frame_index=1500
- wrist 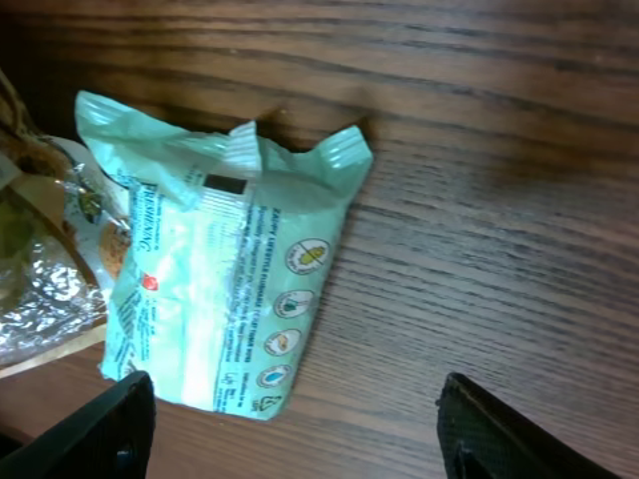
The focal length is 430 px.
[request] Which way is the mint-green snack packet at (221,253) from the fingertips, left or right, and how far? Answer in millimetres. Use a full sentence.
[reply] The arm's lateral step to align the jaws with the mint-green snack packet at (221,253) is 19 mm to the left.
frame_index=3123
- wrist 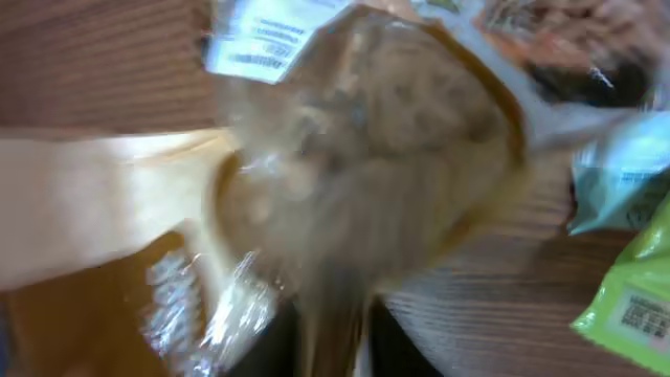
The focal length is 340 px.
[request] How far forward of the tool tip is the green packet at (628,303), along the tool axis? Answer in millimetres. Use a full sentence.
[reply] The fingertips would come level with the green packet at (628,303) after a forward move of 14 mm.
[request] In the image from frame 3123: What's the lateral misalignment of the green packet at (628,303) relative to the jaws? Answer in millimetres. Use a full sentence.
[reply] The lateral move that lines the hand up with the green packet at (628,303) is 98 mm to the right.
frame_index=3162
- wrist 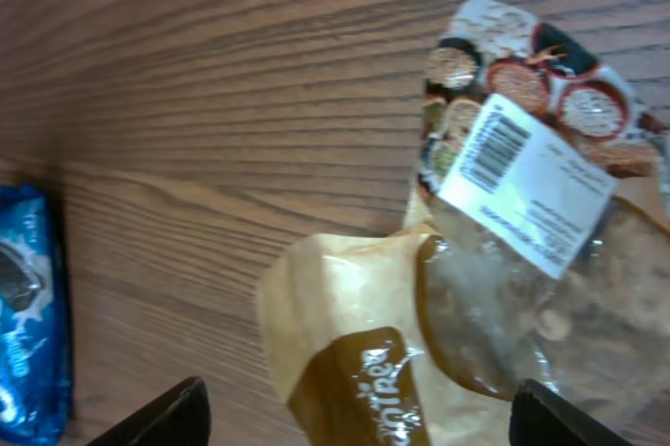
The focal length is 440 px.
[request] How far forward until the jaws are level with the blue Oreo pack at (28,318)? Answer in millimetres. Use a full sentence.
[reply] To be level with the blue Oreo pack at (28,318), the gripper must still advance 172 mm.
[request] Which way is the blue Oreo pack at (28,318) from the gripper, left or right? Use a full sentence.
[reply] Aligning the TCP with the blue Oreo pack at (28,318) requires a shift to the left.
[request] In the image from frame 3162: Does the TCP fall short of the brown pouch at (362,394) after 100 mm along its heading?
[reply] no
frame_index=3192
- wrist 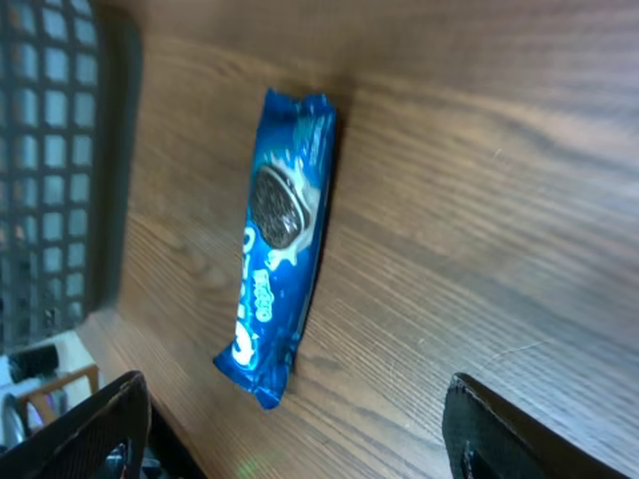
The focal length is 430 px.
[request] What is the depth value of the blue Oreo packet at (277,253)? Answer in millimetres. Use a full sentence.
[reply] Relative to the camera, the blue Oreo packet at (277,253) sits at a depth of 247 mm.
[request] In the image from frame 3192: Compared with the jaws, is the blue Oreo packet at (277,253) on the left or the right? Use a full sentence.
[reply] The lateral correction needed for the blue Oreo packet at (277,253) is to the left.
